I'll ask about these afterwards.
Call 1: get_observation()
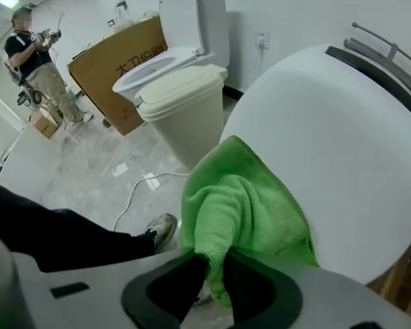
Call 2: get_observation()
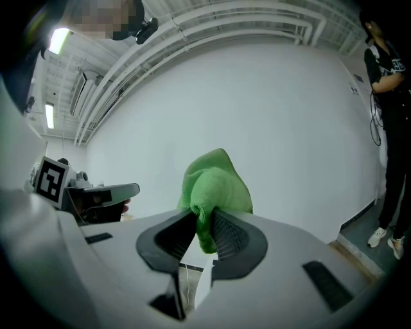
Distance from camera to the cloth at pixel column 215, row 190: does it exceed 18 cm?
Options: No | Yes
No
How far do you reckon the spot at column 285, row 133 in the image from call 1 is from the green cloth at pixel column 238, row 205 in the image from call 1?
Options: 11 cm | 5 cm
11 cm
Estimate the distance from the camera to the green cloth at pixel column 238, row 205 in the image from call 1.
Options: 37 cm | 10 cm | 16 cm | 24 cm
10 cm
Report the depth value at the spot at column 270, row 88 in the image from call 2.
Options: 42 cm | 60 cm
60 cm
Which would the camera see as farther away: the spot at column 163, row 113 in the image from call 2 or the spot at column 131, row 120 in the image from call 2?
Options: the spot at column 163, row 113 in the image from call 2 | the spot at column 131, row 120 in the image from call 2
the spot at column 131, row 120 in the image from call 2
